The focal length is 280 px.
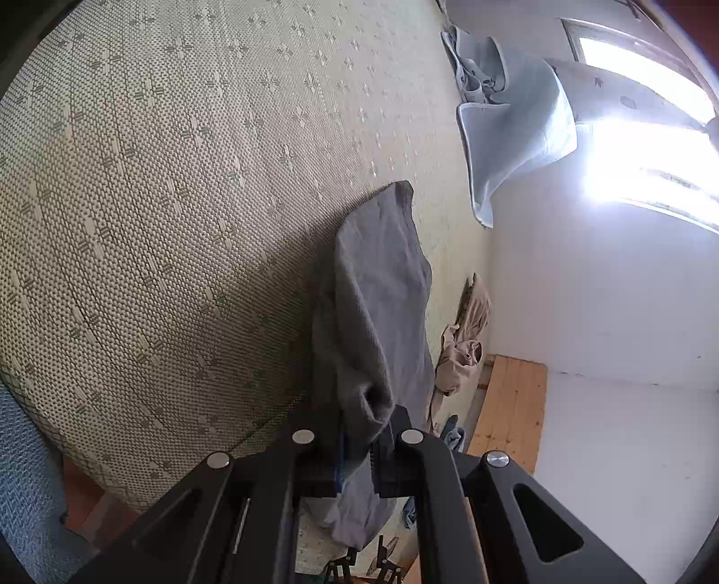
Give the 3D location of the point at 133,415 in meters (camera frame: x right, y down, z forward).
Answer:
(-0.125, 0.058, 0.111)

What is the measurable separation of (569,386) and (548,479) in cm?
67.1

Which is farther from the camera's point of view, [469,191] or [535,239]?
[535,239]

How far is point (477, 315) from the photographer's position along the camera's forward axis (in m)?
0.713

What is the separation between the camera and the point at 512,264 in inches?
52.48

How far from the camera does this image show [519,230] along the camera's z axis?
47.65 inches

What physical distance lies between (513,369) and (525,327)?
0.920 ft

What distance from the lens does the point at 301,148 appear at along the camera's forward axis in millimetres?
192

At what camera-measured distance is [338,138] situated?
0.743 ft

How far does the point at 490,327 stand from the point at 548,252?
62.5cm

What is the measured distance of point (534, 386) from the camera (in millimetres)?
1401

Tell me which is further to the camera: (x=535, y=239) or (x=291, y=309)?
(x=535, y=239)

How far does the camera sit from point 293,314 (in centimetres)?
21.5

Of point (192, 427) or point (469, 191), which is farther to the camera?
point (469, 191)

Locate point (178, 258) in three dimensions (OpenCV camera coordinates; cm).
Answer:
(-9.9, -2.9, 13.1)

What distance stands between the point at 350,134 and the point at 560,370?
196.1 cm

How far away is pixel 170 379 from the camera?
0.436 ft
